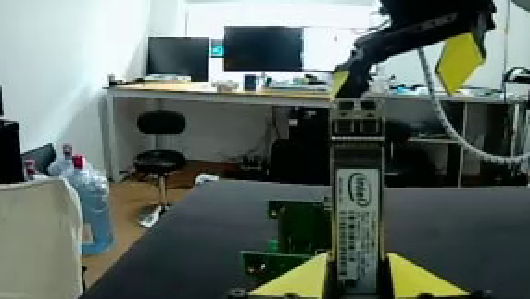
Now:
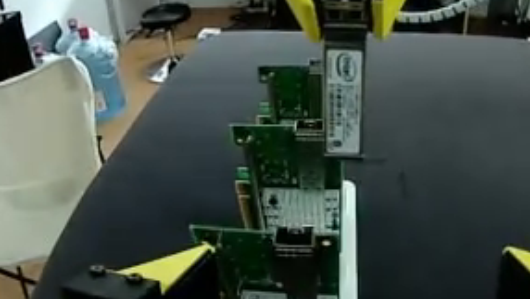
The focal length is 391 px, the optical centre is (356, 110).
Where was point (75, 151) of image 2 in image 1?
[56, 275]
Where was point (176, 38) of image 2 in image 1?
[170, 185]
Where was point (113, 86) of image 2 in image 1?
[102, 222]
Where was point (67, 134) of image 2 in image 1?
[51, 256]
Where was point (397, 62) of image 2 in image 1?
[400, 215]
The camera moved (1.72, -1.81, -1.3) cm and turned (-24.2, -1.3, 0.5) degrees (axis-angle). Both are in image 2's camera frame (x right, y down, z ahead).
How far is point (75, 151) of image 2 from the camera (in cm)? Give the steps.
Same point in image 1: (56, 275)
Lens distortion: too large to triangulate
Estimated depth ≈ 89.2 cm
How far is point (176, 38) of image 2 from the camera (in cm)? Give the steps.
Same point in image 1: (170, 185)
Lens distortion: too large to triangulate
Estimated depth ≈ 261.9 cm
